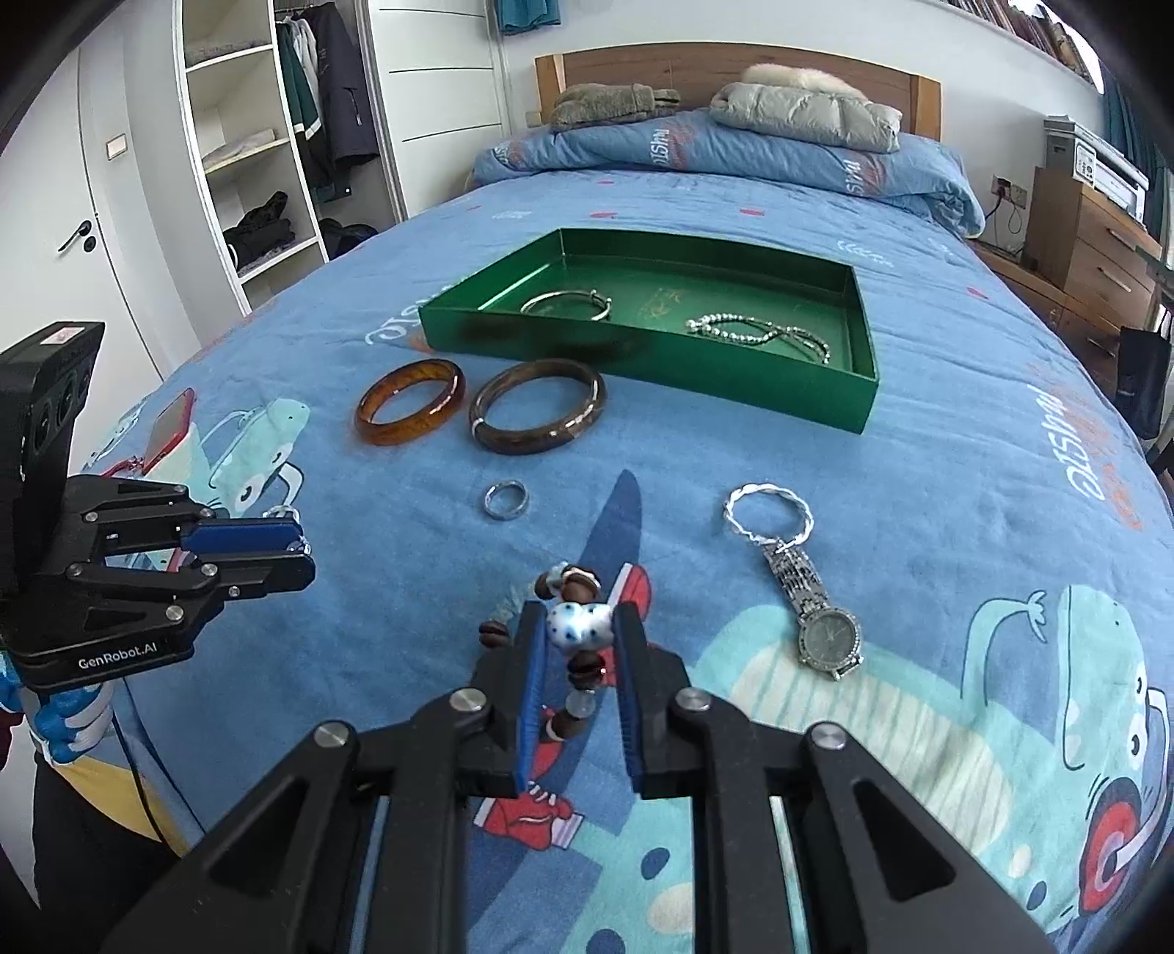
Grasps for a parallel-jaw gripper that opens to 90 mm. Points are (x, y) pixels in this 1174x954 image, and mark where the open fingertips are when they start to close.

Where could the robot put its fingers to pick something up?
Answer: [[352, 420], [476, 381]]

